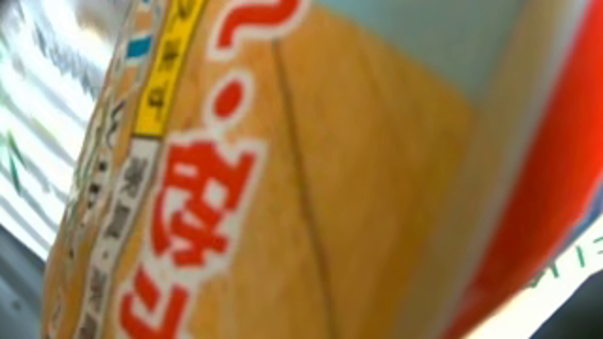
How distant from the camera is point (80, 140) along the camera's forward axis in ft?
0.675

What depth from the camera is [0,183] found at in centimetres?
21.3

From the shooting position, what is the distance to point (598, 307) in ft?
0.799

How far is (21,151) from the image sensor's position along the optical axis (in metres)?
0.208

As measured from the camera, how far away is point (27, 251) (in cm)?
22.4

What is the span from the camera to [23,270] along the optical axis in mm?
228

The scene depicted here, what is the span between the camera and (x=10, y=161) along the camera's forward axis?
21.0 centimetres

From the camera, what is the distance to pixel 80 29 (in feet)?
0.643

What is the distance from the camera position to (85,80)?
0.200 metres
